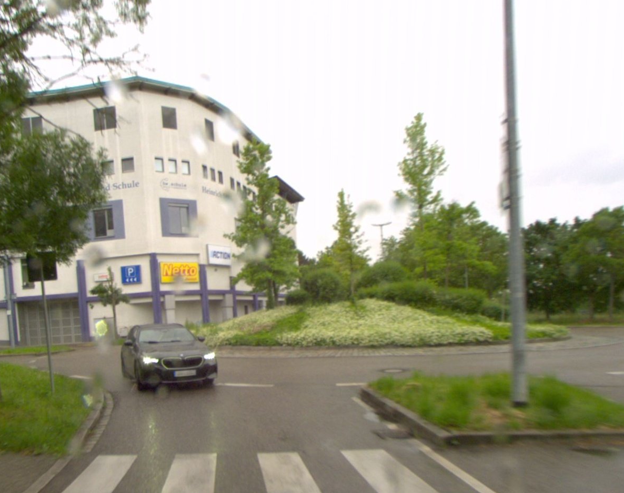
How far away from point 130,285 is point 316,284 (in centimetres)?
2490

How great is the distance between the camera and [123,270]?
138ft

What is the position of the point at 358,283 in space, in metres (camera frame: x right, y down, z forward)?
(2.47, 2.16, 27.91)

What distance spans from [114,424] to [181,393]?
2932 millimetres

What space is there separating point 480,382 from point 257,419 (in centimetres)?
433

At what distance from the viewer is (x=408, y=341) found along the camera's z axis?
17.5m

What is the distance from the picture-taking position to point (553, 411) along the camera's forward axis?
5979 millimetres

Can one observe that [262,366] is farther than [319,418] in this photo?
Yes

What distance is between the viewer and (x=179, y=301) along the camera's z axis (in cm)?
4534

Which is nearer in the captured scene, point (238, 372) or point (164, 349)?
point (164, 349)

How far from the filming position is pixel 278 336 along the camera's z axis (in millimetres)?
18397

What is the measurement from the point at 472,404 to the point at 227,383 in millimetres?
6710

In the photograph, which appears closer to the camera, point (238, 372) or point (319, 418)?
point (319, 418)

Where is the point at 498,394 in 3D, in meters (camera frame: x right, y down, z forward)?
(2.78, 2.25, 7.44)

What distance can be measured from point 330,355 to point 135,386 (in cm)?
657

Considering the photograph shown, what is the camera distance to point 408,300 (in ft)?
75.6

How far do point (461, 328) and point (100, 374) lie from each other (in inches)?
509

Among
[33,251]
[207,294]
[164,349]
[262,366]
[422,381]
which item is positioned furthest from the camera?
[207,294]

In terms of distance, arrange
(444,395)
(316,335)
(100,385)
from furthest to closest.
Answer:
(316,335)
(100,385)
(444,395)

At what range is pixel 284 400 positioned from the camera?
8992 millimetres

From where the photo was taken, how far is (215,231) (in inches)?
1883

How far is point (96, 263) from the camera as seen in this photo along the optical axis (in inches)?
1676

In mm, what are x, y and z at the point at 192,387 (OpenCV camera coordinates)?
(-2953, 3425, 11149)
